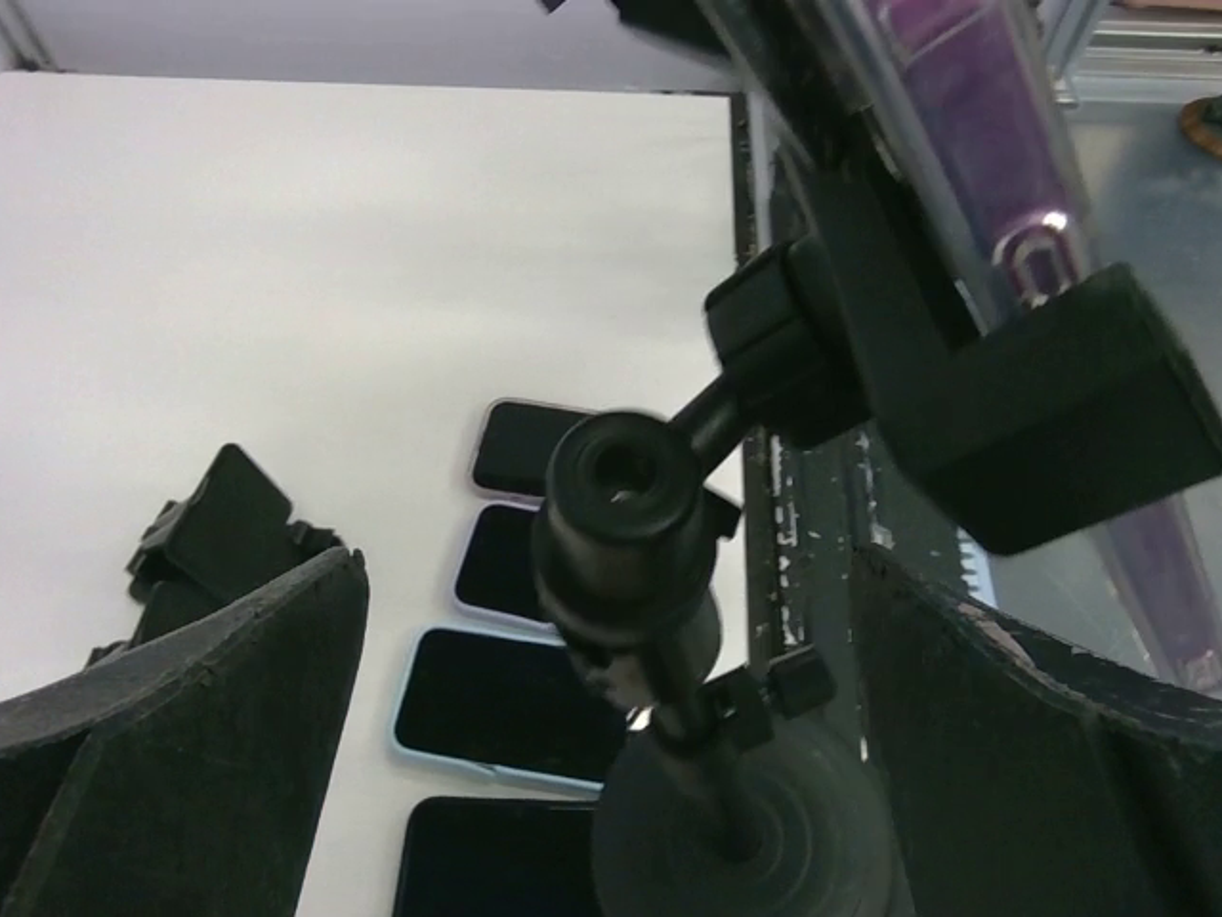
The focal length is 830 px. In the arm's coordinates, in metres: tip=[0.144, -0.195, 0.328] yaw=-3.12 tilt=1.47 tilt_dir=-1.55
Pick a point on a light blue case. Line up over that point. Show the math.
Light blue case: pixel (508, 774)
Going straight down, the gripper lands at: (628, 851)
Offset right in the image ≈ -0.061 m
Offset up in the image ≈ 0.036 m
Image right, in the arm's axes = (cos(yaw), sin(yaw)) = (cos(-3.12), sin(-3.12)) = (-1.000, -0.022)
Image up, in the arm's axes = (-sin(yaw), cos(yaw)) = (0.022, -1.000)
Move = offset right × image right + offset up × image up = -0.061 × (-1.000, -0.022) + 0.036 × (0.022, -1.000) = (0.062, -0.035) m
Goal = tip + move = (0.144, -0.195) + (0.062, -0.035) = (0.206, -0.230) m
Distance to move = √(0.062² + (-0.035)²) = 0.071 m
Lined up before the move (within 0.02 m)? 0.071 ≥ 0.02, so no
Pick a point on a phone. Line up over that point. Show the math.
Phone: pixel (503, 717)
Going straight down, the gripper lands at: (628, 851)
Offset right in the image ≈ -0.066 m
Offset up in the image ≈ 0.065 m
Image right, in the arm's axes = (cos(yaw), sin(yaw)) = (cos(-3.12), sin(-3.12)) = (-1.000, -0.022)
Image up, in the arm's axes = (-sin(yaw), cos(yaw)) = (0.022, -1.000)
Move = offset right × image right + offset up × image up = -0.066 × (-1.000, -0.022) + 0.065 × (0.022, -1.000) = (0.067, -0.064) m
Goal = tip + move = (0.144, -0.195) + (0.067, -0.064) = (0.211, -0.259) m
Distance to move = √(0.067² + (-0.064)²) = 0.093 m
Lined up before the move (within 0.02 m)? 0.093 ≥ 0.02, so no
